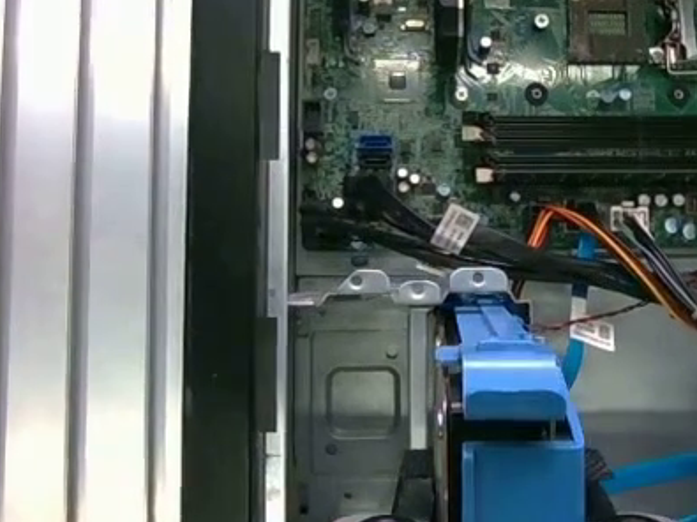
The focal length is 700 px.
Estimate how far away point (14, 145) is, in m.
0.364
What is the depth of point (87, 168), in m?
0.364
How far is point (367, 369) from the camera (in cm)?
35.9
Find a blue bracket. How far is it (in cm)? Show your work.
Location: (521, 485)
Edge pixels: (462, 454), (583, 441)
Apparent size = sqrt((583 - 462)**2 + (454 - 441)**2) = 122 px
Physical size ~ 2.1 cm
Depth = focal length * physical size / apparent size = 700 * 2.1 / 122 = 12.0 cm
